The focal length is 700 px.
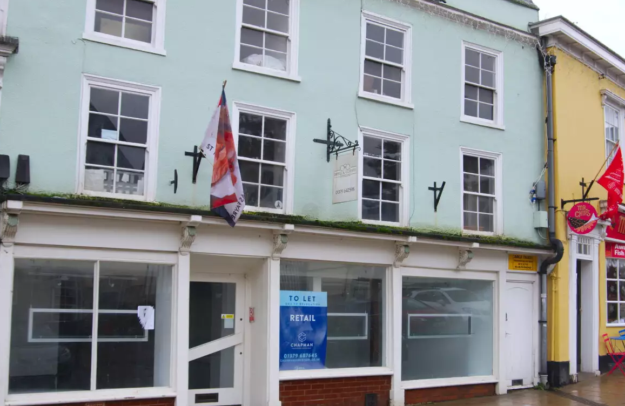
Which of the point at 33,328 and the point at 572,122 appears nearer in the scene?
the point at 33,328

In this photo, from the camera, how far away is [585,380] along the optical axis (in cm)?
1489

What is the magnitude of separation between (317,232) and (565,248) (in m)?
6.52

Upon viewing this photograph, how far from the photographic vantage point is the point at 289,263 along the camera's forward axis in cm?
1156

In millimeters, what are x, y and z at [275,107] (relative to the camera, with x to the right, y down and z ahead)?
(-605, -1558, 11548)

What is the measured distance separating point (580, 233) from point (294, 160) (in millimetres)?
7055

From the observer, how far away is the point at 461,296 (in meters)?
13.6

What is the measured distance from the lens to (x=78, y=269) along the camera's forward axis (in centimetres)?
978

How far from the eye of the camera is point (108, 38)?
10241mm

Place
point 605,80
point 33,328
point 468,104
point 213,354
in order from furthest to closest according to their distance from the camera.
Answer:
point 605,80 → point 468,104 → point 213,354 → point 33,328

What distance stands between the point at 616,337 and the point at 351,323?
7.69 metres

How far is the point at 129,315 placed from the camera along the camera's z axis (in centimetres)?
1014

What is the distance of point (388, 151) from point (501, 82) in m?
3.51

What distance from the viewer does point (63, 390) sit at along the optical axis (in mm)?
9476

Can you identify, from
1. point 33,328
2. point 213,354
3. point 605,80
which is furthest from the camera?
point 605,80

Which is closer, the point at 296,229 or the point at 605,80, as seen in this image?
the point at 296,229

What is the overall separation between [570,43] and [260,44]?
784 cm

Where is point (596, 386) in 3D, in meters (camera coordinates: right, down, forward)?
(5.81, 3.76, 14.06)

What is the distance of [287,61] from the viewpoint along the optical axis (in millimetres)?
11902

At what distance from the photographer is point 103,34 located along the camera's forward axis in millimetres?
10261

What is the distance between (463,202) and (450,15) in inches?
147

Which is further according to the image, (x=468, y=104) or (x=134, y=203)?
(x=468, y=104)

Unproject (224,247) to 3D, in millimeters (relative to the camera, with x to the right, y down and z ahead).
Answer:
(-1335, 671, 10720)
